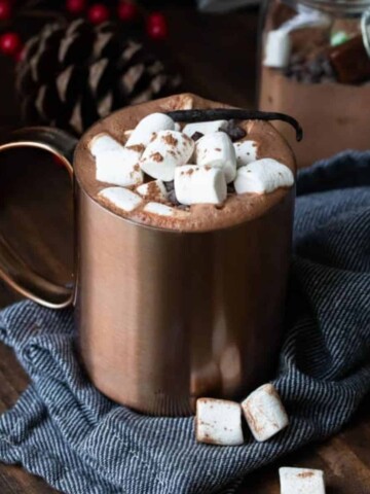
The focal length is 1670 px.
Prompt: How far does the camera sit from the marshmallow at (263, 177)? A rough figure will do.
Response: 625 mm

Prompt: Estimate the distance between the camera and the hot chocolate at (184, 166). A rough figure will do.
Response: 628 mm

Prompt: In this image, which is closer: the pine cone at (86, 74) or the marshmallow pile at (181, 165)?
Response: the marshmallow pile

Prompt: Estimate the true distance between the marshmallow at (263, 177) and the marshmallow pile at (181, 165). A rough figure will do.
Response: 32 mm

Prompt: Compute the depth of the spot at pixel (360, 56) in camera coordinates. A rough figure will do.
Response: 789 mm

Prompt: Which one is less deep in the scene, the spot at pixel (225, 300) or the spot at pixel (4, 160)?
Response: the spot at pixel (225, 300)

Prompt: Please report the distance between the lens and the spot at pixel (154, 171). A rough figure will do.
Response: 628 mm

